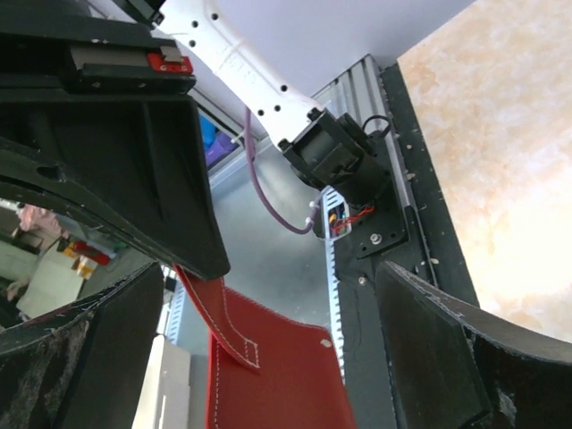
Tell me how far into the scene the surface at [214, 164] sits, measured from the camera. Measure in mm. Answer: 943mm
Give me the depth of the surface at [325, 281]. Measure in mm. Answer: 500mm
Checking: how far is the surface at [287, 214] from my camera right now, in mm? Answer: 638mm
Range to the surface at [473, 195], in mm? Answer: 419mm
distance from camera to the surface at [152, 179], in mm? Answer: 156mm
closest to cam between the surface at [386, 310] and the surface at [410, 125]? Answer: The surface at [386, 310]
